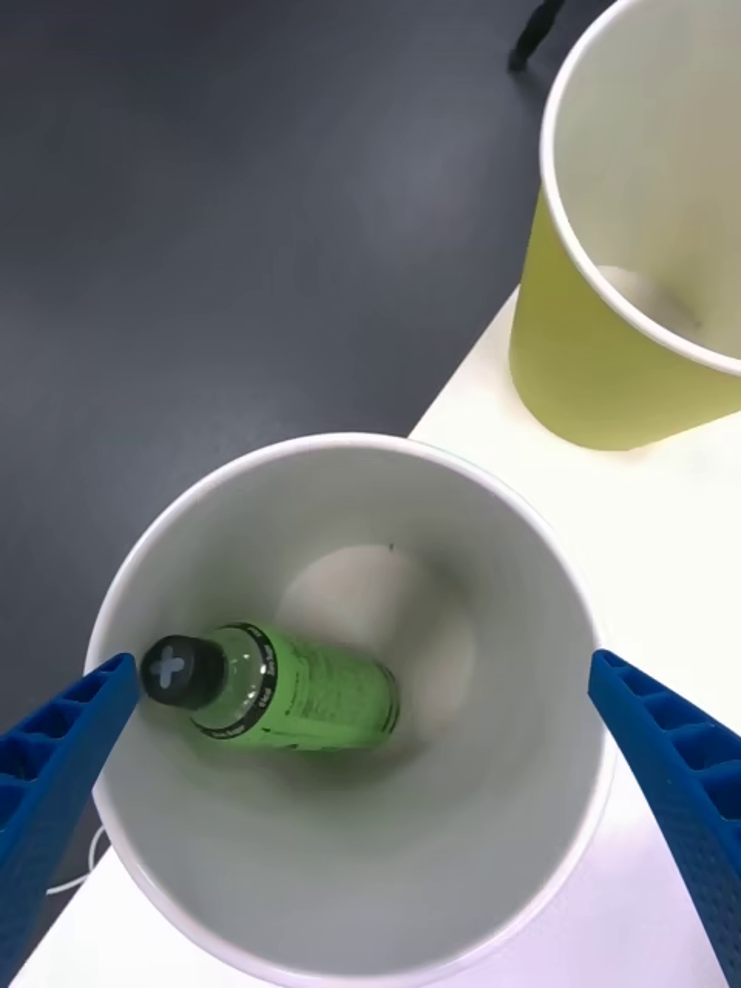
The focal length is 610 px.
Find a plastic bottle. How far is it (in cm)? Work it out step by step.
Position in the image: (284, 687)
Edge pixels: (266, 747), (273, 630)
Span in the image = √((273 - 266)² + (747 - 630)²) = 117 px
Actual span ≈ 5.3 cm
Distance = focal length × actual span / span in the image = 610 × 5.3 / 117 = 27.6 cm
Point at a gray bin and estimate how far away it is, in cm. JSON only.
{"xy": [480, 618], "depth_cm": 41.0}
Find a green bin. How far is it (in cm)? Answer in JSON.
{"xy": [610, 372], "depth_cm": 31.7}
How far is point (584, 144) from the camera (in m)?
0.331
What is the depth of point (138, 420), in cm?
125.4
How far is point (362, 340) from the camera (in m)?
1.273
